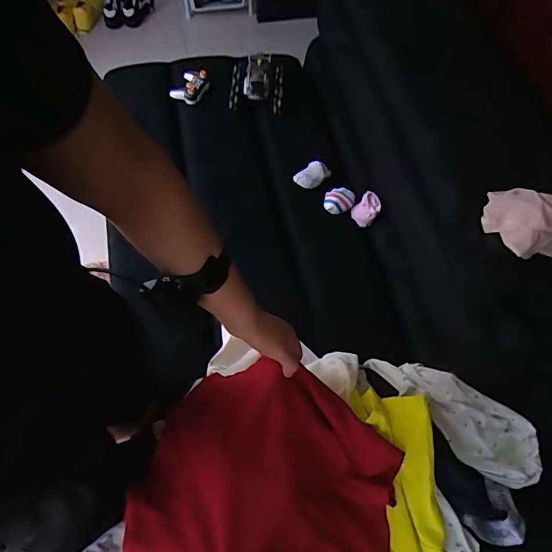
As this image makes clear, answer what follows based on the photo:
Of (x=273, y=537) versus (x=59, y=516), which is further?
(x=273, y=537)

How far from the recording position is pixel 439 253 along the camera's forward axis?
0.94 meters

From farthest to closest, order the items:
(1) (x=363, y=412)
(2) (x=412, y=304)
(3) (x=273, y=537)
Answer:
1. (2) (x=412, y=304)
2. (1) (x=363, y=412)
3. (3) (x=273, y=537)

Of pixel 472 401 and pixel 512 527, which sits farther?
pixel 472 401

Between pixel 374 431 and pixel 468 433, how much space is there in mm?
156

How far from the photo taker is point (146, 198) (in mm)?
410

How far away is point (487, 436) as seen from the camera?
657 mm

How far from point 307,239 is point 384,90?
442 millimetres

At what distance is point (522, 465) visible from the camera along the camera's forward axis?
63.8 cm

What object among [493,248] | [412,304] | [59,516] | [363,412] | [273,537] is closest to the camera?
[59,516]

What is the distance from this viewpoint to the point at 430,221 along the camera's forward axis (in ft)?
3.21

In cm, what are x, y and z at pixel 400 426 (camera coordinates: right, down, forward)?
(18.1, 21.9, 63.1)

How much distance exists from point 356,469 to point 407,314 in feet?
1.51

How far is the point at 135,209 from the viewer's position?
418mm

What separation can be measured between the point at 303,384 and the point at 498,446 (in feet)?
1.03

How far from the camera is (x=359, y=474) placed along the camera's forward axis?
1.986ft

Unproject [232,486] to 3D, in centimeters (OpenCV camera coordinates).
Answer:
(-6.0, 29.4, 60.3)

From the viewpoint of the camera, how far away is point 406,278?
39.89 inches

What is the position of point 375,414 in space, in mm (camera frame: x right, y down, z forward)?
(146, 202, 633)

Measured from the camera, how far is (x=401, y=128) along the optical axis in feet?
3.73

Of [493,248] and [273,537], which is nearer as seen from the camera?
[273,537]

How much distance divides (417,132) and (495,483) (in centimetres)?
81.8

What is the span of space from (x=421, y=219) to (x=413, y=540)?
2.163 feet
